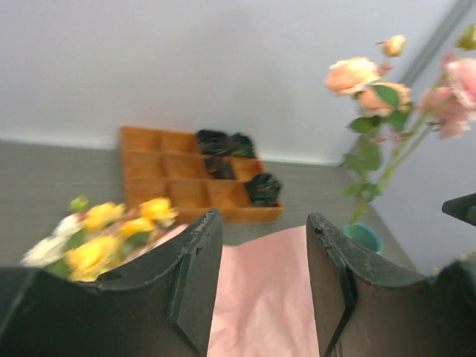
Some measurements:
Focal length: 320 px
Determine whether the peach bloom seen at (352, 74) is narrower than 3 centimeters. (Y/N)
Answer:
N
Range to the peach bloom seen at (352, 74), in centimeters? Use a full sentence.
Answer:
The estimated depth of the peach bloom seen at (352, 74) from the camera is 47.9 centimeters.
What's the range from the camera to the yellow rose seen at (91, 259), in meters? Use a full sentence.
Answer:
The estimated depth of the yellow rose seen at (91, 259) from the camera is 0.454 meters.
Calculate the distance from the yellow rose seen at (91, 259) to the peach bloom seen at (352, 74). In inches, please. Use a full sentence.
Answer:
The vector from the yellow rose seen at (91, 259) to the peach bloom seen at (352, 74) has a length of 18.3 inches.
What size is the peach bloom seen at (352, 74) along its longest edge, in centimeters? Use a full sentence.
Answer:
At full length, the peach bloom seen at (352, 74) measures close to 7.8 centimeters.
